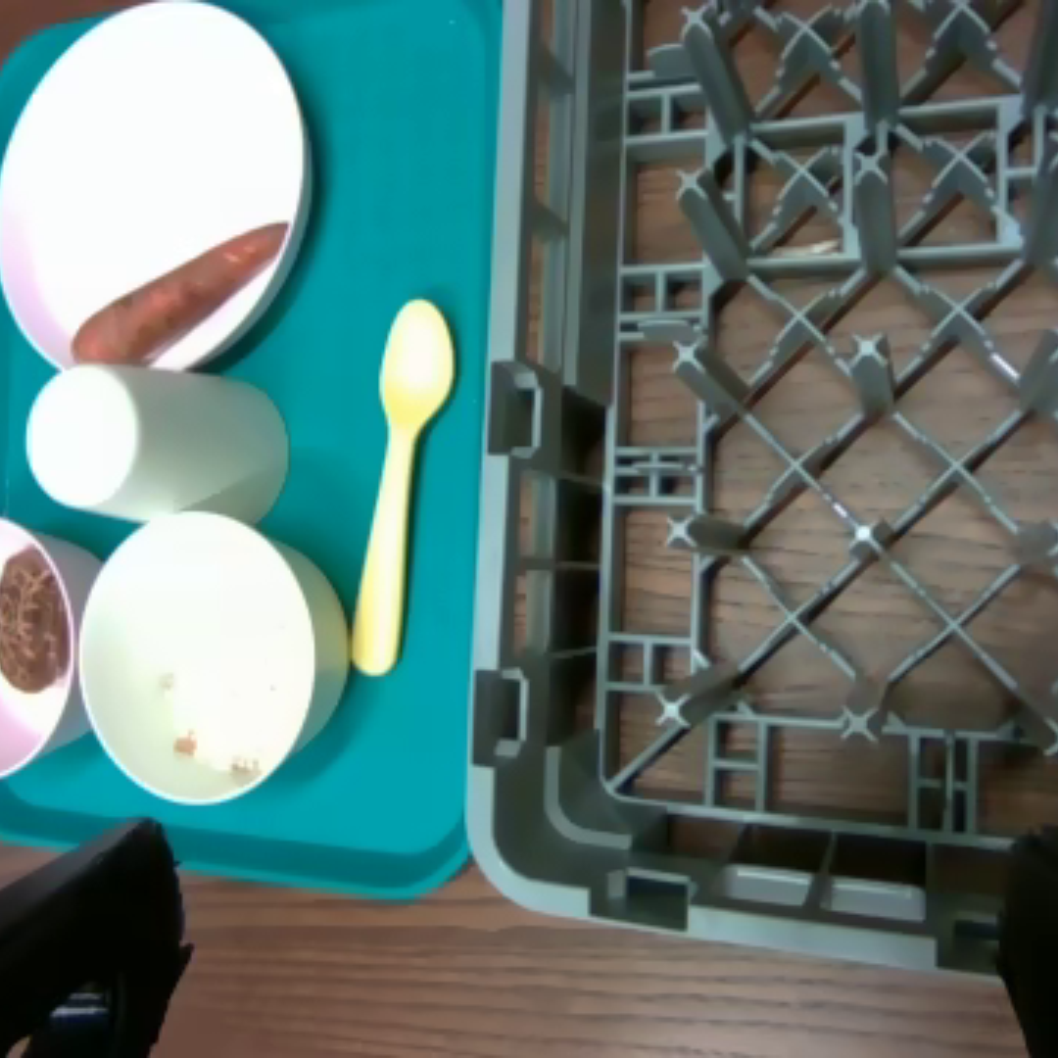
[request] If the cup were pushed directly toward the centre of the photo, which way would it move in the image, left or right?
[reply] Right
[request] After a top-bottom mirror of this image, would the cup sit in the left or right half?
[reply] Left
